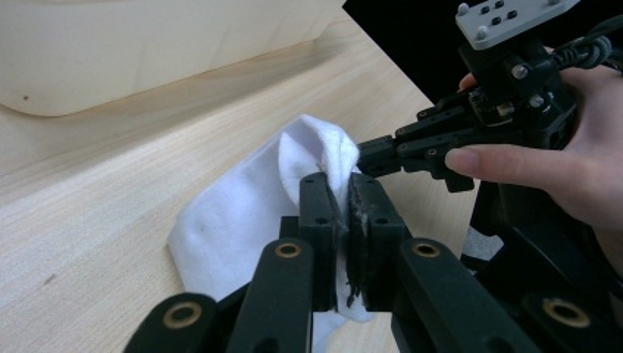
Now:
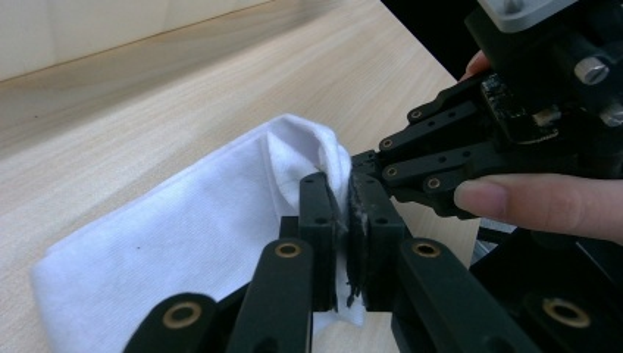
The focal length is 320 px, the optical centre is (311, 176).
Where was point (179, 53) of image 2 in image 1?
[218, 88]
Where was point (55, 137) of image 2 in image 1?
[128, 150]
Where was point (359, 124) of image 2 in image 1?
hidden
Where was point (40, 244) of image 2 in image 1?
[120, 231]
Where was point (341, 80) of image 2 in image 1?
[346, 113]
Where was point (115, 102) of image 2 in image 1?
[171, 125]
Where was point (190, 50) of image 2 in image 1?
[226, 86]
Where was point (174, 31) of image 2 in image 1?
[214, 70]
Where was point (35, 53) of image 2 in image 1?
[122, 87]
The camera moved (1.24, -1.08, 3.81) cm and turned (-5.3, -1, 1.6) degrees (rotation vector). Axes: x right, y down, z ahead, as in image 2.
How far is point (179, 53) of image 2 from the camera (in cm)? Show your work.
Match in image 1: (218, 88)
Lens distortion: small
Without the rotation = (218, 88) rotated by (5.3, 1, -1.6) degrees = (218, 58)
Parallax in x = 218 - 179 = 39 px
Pixels from centre = 218 - 311 = -93 px
Depth = (focal length * move right - pixels from centre * move ahead) / parallax = (320 * 1.24 - (-93) * 3.81) / 39 = (396.8 - (-354.33)) / 39 = 751.13 / 39 = 19.3 cm
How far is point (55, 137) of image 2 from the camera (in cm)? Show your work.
Match in image 1: (128, 150)
Lens distortion: small
Without the rotation = (128, 150) rotated by (5.3, 1, -1.6) degrees = (132, 125)
Parallax in x = 132 - 55 = 77 px
Pixels from centre = 132 - 311 = -179 px
Depth = (focal length * move right - pixels from centre * move ahead) / parallax = (320 * 1.24 - (-179) * 3.81) / 77 = (396.8 - (-681.99)) / 77 = 1078.79 / 77 = 14.0 cm
